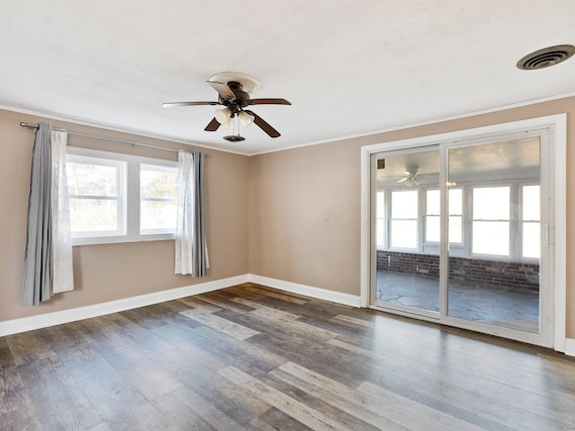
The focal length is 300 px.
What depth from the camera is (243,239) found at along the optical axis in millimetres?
5762

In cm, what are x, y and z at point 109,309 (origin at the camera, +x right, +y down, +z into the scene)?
(-241, 127, 403)

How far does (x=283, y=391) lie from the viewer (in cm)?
226

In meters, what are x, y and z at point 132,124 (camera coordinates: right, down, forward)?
(-2.02, -1.19, 3.90)

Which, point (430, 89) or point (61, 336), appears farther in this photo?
point (61, 336)

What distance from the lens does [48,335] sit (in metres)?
3.30

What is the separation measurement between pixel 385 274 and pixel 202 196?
312 centimetres

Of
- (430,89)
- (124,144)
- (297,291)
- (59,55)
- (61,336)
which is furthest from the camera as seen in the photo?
(297,291)

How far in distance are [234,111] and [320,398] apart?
7.70 ft

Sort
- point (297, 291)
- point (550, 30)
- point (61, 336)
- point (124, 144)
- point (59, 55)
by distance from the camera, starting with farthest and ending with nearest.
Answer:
point (297, 291) → point (124, 144) → point (61, 336) → point (59, 55) → point (550, 30)

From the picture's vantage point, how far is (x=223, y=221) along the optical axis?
5420mm

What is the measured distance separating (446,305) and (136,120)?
4.45m

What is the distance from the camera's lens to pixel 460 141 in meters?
3.51

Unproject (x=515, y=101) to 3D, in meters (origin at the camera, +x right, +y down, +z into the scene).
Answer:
(2.34, -1.17, 3.01)

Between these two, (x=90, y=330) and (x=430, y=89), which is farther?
(x=90, y=330)

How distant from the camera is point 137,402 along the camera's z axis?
7.03ft

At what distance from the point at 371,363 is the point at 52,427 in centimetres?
237

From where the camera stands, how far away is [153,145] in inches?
175

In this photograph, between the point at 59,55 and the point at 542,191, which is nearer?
the point at 59,55

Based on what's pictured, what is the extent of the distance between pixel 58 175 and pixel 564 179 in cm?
545

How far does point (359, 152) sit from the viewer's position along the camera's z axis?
4.33m

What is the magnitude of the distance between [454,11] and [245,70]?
1.45 m

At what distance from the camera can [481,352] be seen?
9.41 feet
